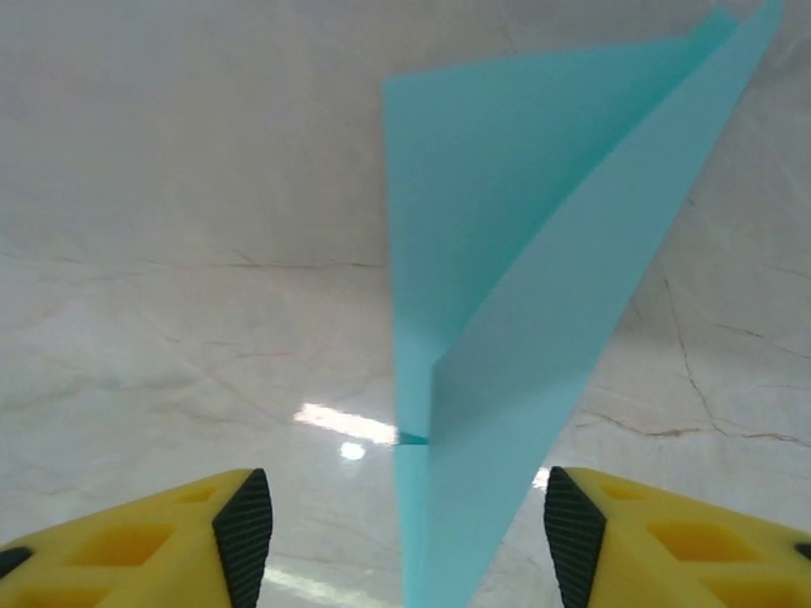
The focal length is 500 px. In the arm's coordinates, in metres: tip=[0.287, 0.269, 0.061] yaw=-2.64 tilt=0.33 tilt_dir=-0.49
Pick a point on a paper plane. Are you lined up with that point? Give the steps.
Paper plane: at (507, 253)
Where the gripper would land: (438, 398)
Gap right in the picture ≈ 0.019 m
Gap up in the picture ≈ 0.040 m
Picture right, in the arm's axes = (cos(yaw), sin(yaw)) = (cos(-2.64), sin(-2.64)) = (-0.877, -0.481)
Picture up, in the arm's axes = (-sin(yaw), cos(yaw)) = (0.481, -0.877)
Move = gap right · picture right + gap up · picture up = 0.019 · (-0.877, -0.481) + 0.040 · (0.481, -0.877) = (0.003, -0.044) m
Target = tip + move = (0.287, 0.269) + (0.003, -0.044) = (0.290, 0.225) m
Length of the move = √(0.003² + (-0.044)²) = 0.044 m
Lined up (within 0.02 m)? 0.044 ≥ 0.02, so no
